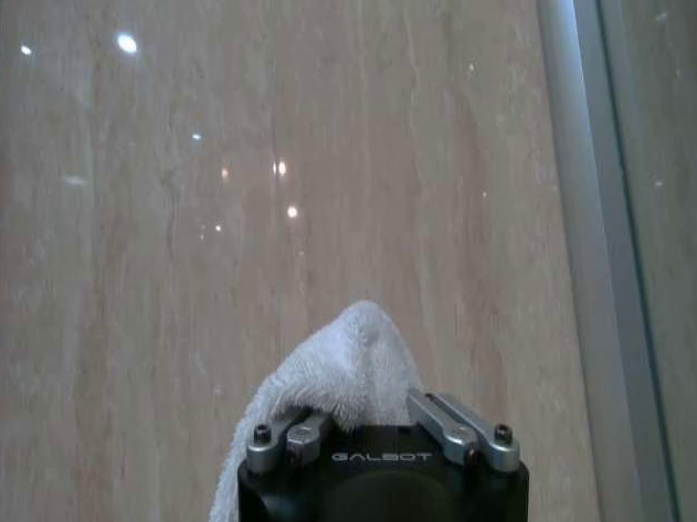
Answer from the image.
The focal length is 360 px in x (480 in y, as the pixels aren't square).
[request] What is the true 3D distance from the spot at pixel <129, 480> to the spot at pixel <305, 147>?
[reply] Approx. 26.0cm.
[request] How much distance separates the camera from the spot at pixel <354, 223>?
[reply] Approx. 32.2cm.
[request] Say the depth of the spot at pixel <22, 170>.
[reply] Approx. 32.3cm.
